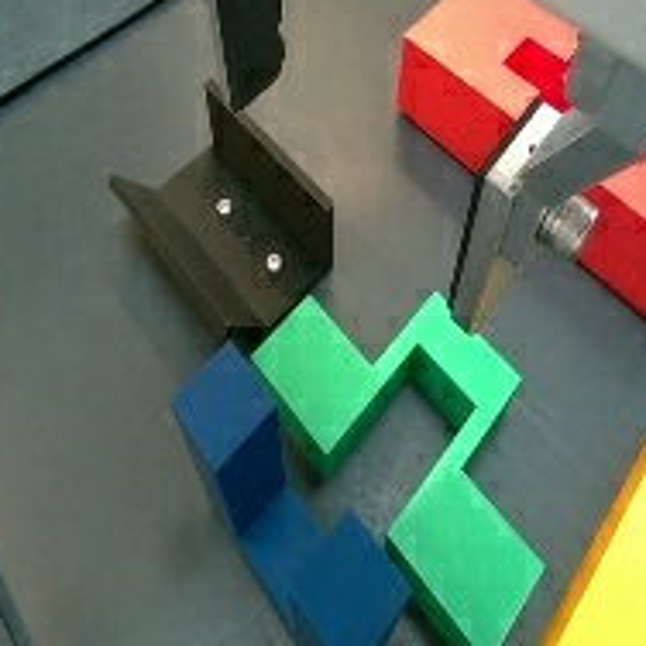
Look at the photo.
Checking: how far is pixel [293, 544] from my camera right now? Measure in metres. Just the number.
0.250
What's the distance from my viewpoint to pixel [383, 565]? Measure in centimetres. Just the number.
18.5
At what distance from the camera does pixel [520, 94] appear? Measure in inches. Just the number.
13.8
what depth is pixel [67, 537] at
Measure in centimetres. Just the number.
28.7
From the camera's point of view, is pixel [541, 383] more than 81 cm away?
nope
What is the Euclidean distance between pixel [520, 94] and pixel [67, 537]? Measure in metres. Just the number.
0.340
